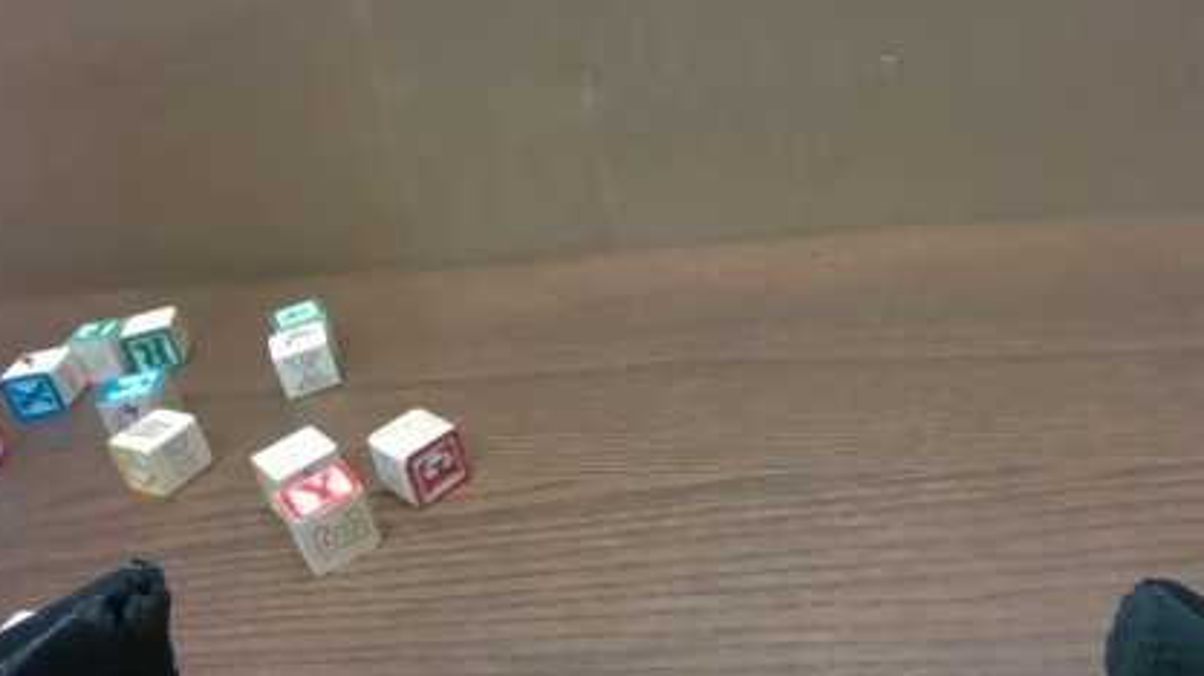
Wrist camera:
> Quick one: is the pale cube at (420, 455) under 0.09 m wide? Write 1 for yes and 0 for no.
1
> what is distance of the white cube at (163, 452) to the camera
0.457 m
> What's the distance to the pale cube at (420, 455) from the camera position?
0.413 m
